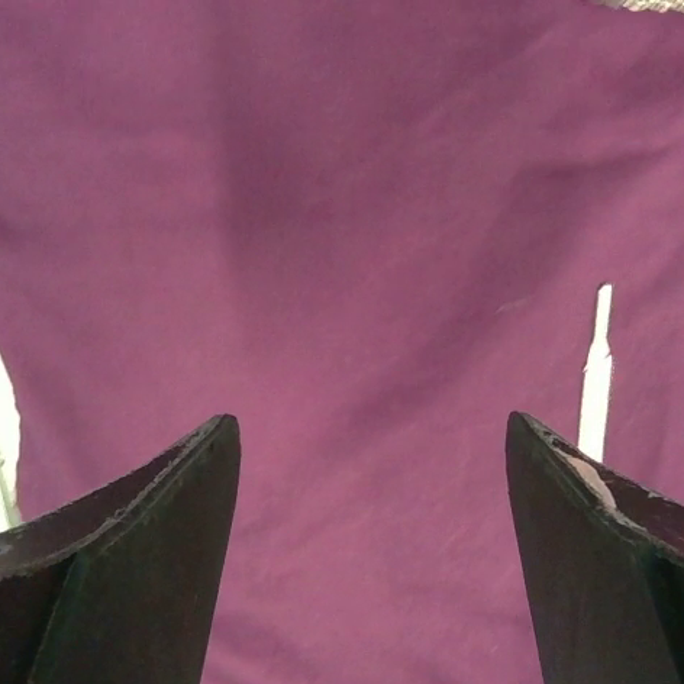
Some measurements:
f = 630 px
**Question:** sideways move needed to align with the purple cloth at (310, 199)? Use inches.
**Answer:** left by 0.9 inches

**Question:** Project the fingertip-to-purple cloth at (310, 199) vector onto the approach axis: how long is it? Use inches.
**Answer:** 4.2 inches

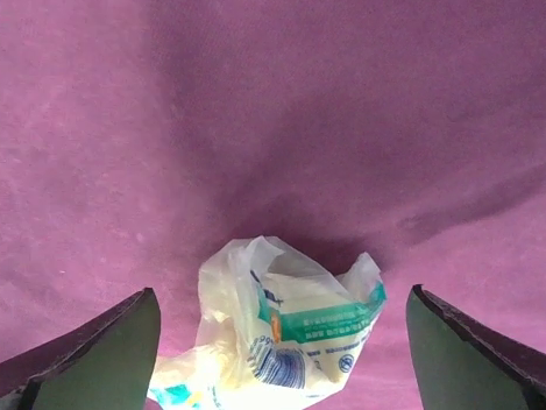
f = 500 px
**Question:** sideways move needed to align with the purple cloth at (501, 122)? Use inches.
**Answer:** right by 2.1 inches

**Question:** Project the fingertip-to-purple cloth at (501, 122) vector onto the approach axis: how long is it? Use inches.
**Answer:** 0.7 inches

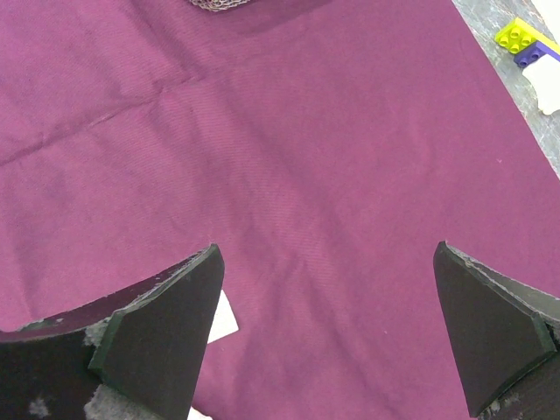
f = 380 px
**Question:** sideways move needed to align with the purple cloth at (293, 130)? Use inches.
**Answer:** left by 1.2 inches

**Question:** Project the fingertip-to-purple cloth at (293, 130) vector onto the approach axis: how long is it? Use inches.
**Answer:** 7.0 inches

